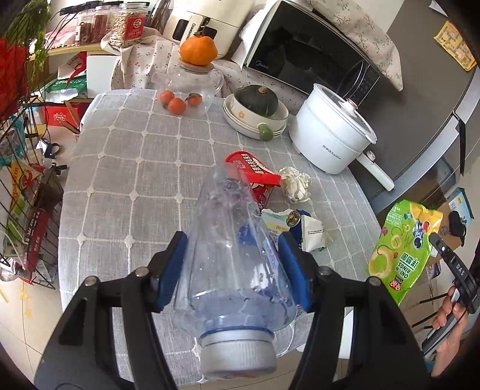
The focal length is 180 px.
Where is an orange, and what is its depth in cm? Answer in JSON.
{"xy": [197, 50], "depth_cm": 28.2}
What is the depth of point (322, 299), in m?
0.059
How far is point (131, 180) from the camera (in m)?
0.253
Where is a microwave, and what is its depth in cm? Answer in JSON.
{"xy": [312, 54], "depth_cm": 39.8}
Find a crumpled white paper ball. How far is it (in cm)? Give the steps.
Location: (295, 183)
Endpoints: (293, 167), (300, 202)
Size in pixels = sqrt((300 - 293)^2 + (202 - 167)^2) = 36 px
Physical size: about 6.9 cm
Depth = focal length * physical size / size in pixels = 180 * 6.9 / 36 = 34.5 cm
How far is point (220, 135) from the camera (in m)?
0.403
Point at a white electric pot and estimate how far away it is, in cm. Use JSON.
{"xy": [333, 135], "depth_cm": 38.6}
